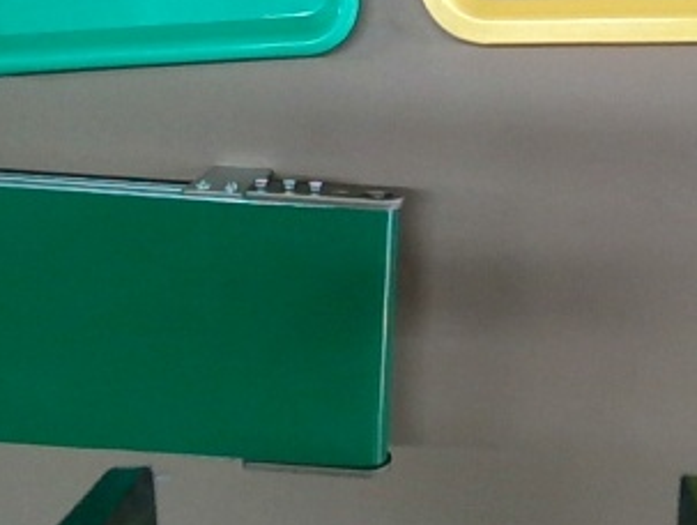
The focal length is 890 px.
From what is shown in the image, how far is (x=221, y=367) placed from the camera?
512 mm

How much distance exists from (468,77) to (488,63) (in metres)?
0.01

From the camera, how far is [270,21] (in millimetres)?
513

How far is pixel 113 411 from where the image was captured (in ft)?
1.73

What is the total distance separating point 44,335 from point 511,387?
272 mm

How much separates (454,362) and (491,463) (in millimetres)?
73

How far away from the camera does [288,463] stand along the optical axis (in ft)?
1.73

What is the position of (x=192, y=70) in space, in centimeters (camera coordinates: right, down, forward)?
(-9.1, -11.3, 53.4)

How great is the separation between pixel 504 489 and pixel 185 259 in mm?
254

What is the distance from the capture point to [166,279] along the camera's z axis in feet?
1.64

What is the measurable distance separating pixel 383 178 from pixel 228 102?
101 millimetres

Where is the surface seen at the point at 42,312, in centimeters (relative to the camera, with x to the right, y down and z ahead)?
(-16.3, 2.5, 51.7)

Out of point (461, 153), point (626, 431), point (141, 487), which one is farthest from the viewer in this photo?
point (626, 431)

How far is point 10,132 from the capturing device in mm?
565

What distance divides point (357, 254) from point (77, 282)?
0.501 feet

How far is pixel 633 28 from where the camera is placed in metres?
0.46

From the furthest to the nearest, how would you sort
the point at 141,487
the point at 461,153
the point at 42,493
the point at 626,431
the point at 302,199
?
the point at 42,493
the point at 626,431
the point at 461,153
the point at 302,199
the point at 141,487

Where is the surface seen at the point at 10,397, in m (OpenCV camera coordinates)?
(-0.184, 0.073, 0.535)

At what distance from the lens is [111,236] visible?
0.50m

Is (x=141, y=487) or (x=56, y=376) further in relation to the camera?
(x=56, y=376)

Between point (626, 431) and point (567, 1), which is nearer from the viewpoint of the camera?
point (567, 1)

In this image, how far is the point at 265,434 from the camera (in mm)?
521

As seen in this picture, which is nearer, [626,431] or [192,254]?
[192,254]
